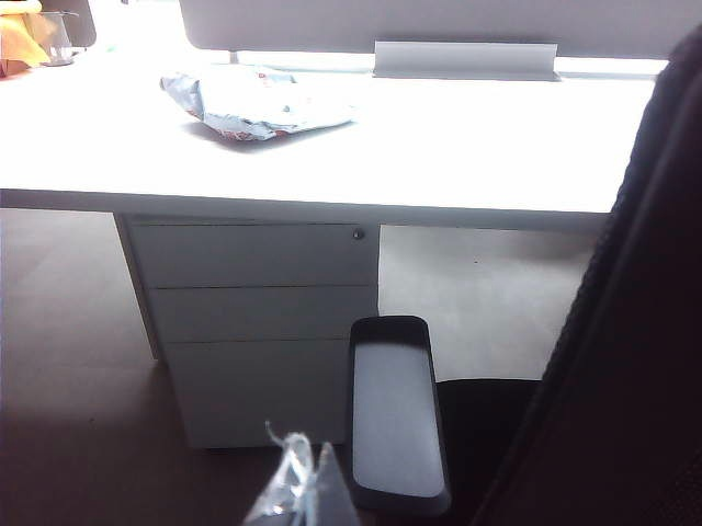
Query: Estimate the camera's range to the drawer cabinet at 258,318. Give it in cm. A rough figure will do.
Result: roughly 88 cm
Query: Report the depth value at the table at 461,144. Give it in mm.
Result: roughly 668 mm
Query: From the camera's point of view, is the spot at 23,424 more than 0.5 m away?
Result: yes
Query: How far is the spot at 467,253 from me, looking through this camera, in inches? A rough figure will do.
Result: roughly 70 in
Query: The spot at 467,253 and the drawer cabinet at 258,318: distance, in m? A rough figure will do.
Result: roughly 1.08 m
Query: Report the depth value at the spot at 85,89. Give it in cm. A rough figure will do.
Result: roughly 89 cm
